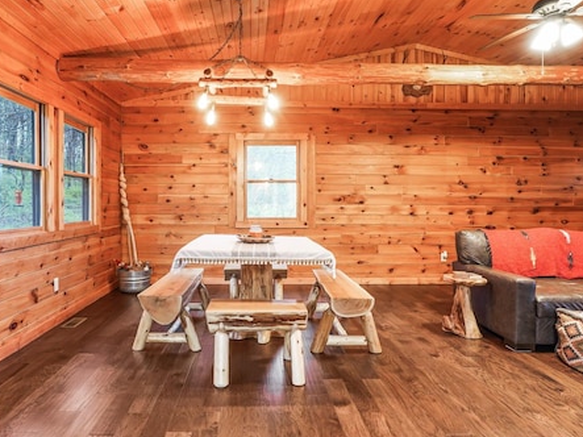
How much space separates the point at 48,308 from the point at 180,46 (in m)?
2.89

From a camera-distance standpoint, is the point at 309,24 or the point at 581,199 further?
the point at 581,199

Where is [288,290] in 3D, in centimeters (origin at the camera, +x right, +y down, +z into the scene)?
(-6, 95, 502)

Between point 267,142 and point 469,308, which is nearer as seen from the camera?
point 469,308

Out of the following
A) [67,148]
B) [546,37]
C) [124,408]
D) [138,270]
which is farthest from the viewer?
[138,270]

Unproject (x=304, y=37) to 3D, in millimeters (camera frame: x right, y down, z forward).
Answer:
(128, -2026, 4187)

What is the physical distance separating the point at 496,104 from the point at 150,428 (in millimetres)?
5781

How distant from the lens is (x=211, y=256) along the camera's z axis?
8.24 ft

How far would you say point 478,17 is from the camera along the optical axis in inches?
109

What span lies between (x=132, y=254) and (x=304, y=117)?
3056 millimetres

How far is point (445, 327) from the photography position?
3.52 m

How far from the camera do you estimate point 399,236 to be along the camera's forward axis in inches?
217

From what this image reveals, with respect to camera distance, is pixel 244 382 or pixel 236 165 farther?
pixel 236 165

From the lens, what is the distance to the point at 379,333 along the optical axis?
340cm

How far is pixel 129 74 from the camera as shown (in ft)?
11.7

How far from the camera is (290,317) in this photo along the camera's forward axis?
7.55 ft

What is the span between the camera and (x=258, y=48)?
4205mm

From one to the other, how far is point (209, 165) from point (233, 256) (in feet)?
9.67

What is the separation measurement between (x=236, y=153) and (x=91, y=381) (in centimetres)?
352

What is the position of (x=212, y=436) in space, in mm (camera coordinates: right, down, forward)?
(-389, 1050, 1794)

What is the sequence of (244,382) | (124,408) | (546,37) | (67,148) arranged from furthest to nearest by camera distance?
(67,148)
(546,37)
(244,382)
(124,408)

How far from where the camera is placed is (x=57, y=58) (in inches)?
131

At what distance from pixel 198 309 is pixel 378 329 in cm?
174
